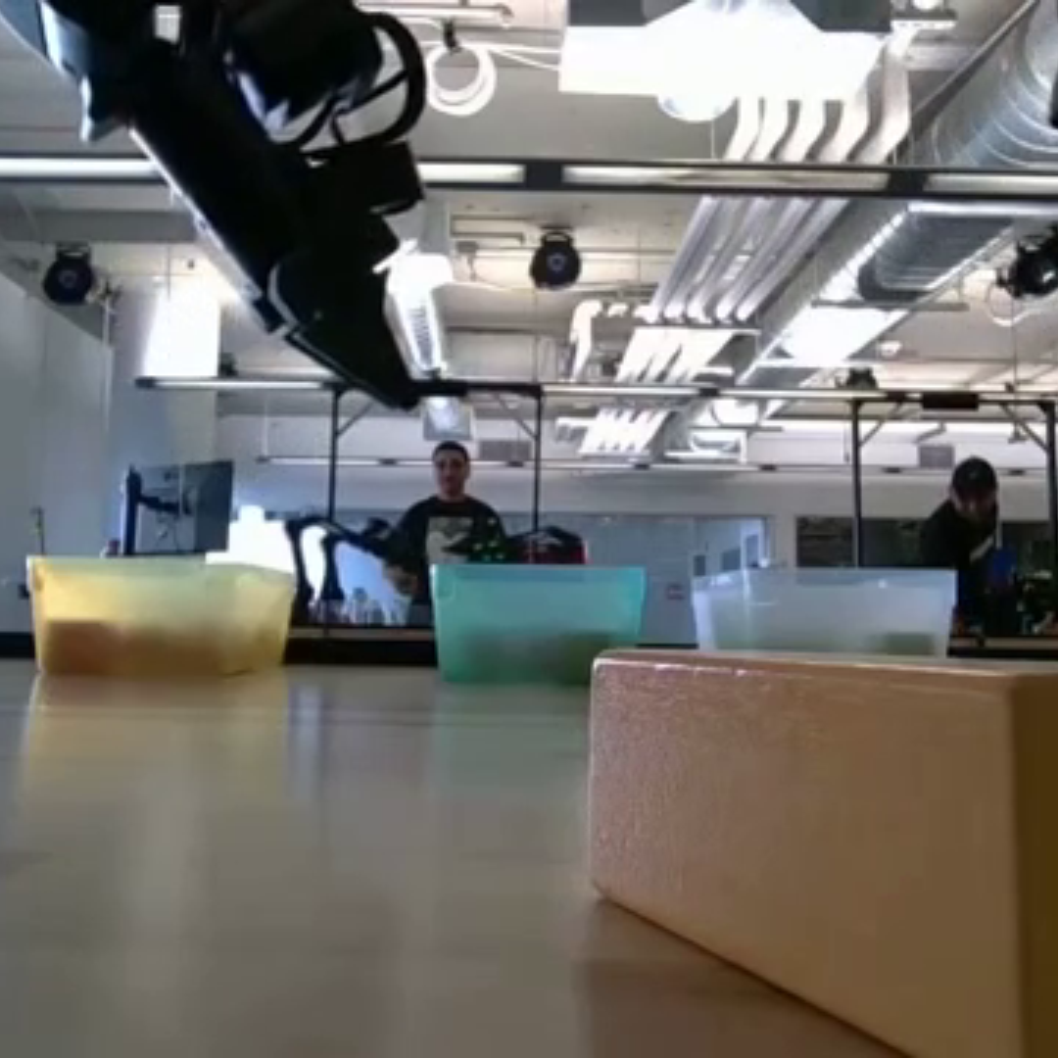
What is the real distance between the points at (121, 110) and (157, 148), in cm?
2.3
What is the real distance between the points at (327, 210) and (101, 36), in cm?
13.0
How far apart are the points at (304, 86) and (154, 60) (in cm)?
7.4
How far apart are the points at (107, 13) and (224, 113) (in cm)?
6.8
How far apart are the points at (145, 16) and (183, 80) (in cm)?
3.7
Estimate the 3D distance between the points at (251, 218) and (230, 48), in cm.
9.1
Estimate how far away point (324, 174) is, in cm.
50.0
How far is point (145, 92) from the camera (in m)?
0.47
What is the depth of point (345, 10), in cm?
50.1
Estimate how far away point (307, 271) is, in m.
0.44
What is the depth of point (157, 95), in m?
0.47
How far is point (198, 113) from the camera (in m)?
0.47
